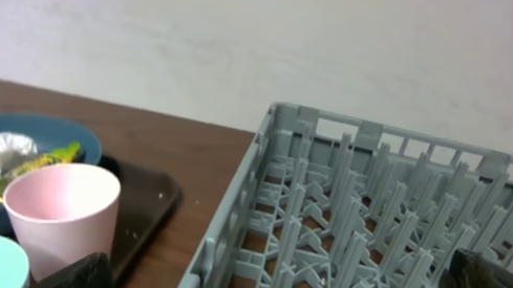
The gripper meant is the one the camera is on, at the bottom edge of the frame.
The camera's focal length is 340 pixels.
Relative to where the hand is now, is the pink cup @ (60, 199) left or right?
left
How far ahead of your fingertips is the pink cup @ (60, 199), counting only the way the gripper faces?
approx. 6.8 inches
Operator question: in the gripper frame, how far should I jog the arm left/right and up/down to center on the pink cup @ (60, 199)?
7.1 inches left; 3.2 inches down
